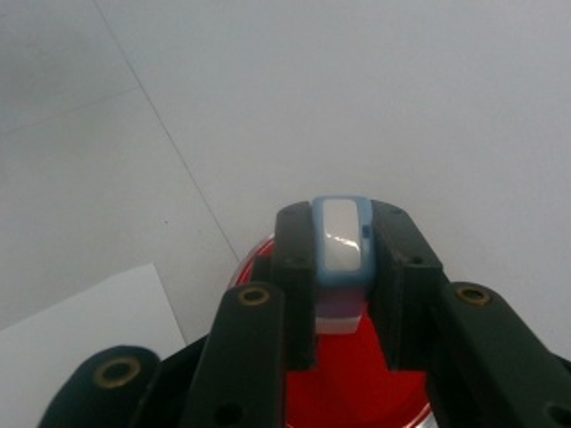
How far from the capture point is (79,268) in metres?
0.153

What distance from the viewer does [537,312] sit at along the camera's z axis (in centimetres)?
14.3

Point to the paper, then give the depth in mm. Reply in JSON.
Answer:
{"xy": [43, 355], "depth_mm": 137}

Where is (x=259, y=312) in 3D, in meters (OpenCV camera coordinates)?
(-0.004, 0.017, 0.066)

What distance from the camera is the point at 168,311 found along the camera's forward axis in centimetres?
14.4

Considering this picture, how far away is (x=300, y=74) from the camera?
0.209 metres

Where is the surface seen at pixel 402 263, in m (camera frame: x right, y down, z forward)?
(0.022, 0.009, 0.073)

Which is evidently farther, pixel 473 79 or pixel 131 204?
pixel 473 79

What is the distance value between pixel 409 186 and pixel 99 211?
0.134 meters

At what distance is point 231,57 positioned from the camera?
0.214 metres

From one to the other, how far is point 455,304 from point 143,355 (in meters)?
0.053

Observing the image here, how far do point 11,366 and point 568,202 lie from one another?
0.230 meters

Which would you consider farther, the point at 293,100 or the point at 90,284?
the point at 293,100

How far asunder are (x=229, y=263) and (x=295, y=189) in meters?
0.044

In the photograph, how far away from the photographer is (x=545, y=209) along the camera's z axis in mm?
166

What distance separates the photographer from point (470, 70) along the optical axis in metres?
0.211

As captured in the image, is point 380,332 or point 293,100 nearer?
point 380,332

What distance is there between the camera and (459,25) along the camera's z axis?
231 mm
